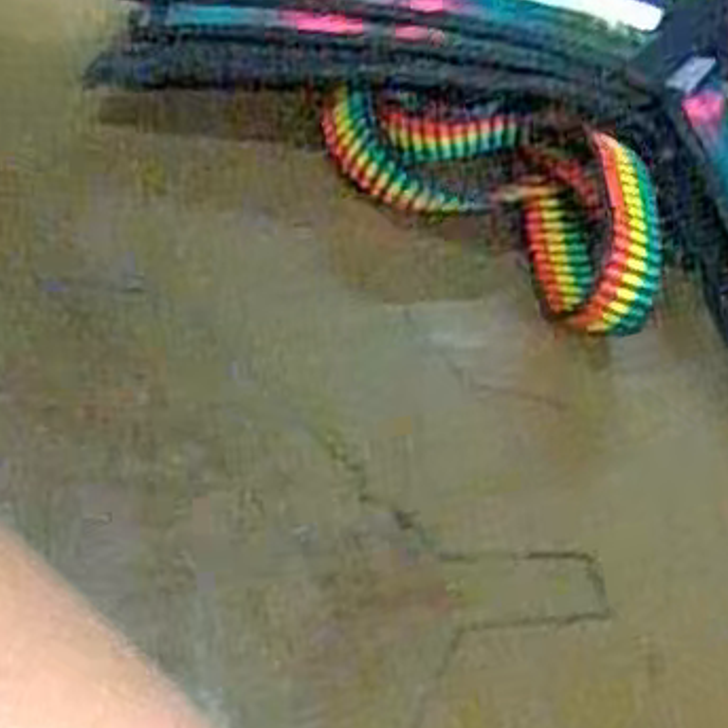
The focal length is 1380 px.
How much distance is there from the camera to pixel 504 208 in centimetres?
48.2

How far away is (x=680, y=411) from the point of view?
433 mm

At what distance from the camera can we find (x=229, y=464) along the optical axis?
421mm

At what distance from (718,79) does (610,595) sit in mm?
196

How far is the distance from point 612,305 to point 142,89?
195 mm

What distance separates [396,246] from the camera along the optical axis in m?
0.475

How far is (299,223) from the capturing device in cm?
48.3

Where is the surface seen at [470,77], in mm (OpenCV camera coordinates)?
(38, -102, 488)

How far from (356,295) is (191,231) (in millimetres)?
64

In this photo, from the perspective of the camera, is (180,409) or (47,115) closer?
(180,409)

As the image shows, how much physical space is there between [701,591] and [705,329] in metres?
0.093

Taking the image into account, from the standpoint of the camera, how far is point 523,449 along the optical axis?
42.9 cm

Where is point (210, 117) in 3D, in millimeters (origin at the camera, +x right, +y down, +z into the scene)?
(-55, -89, 503)

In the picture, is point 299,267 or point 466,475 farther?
point 299,267

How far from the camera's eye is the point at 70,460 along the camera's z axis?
16.64 inches

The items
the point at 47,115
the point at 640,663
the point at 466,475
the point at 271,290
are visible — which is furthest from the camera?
the point at 47,115

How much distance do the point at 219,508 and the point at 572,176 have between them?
0.554 ft

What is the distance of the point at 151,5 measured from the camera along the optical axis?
52.0 cm

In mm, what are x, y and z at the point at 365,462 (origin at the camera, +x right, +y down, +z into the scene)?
(1, 30, 426)

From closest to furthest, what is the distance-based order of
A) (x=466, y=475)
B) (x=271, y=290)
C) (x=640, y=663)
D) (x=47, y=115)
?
(x=640, y=663)
(x=466, y=475)
(x=271, y=290)
(x=47, y=115)

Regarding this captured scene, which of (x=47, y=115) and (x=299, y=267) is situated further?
(x=47, y=115)

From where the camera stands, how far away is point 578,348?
0.448 meters

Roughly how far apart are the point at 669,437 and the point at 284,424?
0.395 feet
